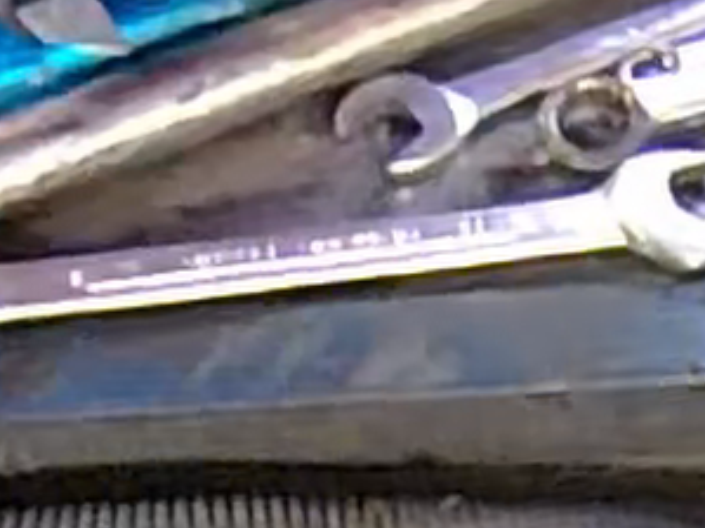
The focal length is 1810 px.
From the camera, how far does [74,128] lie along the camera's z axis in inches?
14.14

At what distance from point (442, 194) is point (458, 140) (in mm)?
12

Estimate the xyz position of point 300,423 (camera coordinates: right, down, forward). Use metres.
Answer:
(-0.010, 0.030, 0.337)

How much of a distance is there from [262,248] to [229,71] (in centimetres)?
3.8

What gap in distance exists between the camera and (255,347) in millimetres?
342

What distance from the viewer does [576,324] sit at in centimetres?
34.4

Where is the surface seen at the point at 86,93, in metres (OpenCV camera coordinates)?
(-0.053, -0.034, 0.362)

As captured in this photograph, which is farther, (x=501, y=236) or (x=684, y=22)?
(x=684, y=22)

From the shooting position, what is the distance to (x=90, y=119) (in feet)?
1.181

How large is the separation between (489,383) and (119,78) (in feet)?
0.316

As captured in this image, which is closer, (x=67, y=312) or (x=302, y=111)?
(x=67, y=312)

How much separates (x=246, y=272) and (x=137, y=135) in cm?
3.6

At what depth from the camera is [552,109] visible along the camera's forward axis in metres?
0.375

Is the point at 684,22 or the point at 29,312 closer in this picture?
the point at 29,312

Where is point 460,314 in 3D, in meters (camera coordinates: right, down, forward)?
(0.021, 0.010, 0.347)

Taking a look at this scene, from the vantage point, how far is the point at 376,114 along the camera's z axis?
0.380m

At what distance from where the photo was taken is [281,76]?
36.7 centimetres

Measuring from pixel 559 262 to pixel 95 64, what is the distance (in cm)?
10.1

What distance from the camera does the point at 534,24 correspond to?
39.4 cm

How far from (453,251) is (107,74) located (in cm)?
7.8

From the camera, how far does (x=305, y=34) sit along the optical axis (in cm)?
37.0
